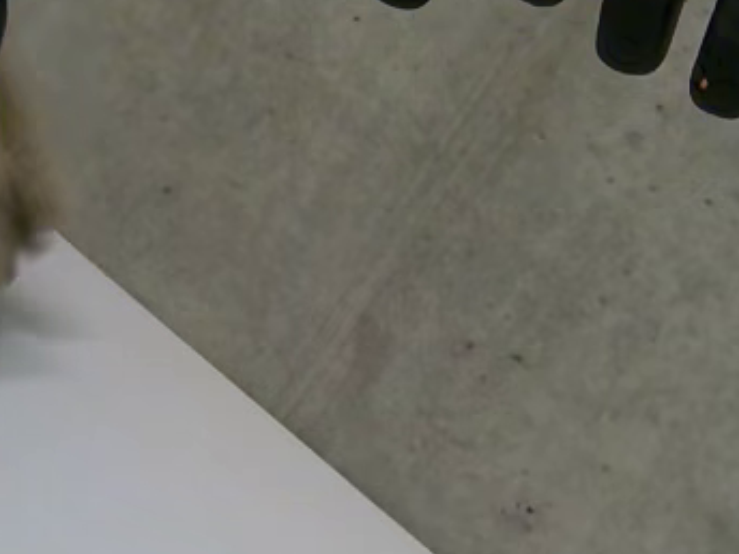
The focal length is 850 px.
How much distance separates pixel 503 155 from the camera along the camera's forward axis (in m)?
0.665

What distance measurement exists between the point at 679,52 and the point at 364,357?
0.336 meters

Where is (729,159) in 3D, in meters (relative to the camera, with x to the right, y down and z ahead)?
(0.258, -0.084, 0.607)

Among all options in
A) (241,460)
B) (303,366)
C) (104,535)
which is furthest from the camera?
(303,366)

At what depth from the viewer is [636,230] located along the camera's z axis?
2.059ft

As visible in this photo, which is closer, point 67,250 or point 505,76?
point 505,76

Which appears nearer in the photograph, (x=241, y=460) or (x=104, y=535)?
(x=104, y=535)

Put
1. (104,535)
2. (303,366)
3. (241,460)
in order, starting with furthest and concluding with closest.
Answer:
(303,366)
(241,460)
(104,535)

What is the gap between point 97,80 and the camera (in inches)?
31.67

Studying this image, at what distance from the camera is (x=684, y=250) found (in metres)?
0.615

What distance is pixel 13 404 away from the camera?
1.637ft

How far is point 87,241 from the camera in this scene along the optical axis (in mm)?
803

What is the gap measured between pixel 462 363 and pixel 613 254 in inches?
5.64

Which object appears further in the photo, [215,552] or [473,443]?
[473,443]

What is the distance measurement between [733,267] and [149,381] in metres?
0.437

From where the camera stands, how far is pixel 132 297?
777mm

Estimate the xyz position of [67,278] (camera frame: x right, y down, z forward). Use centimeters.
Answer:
(-26.0, 0.1, 73.0)

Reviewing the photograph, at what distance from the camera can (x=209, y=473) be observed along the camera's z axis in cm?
56.7

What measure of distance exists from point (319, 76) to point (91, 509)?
41.5 cm

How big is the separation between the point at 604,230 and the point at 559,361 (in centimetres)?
10.5

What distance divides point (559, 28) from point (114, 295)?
44.0 centimetres

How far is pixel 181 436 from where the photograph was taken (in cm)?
59.2

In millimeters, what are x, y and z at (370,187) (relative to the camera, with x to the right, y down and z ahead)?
(1, -73, 703)
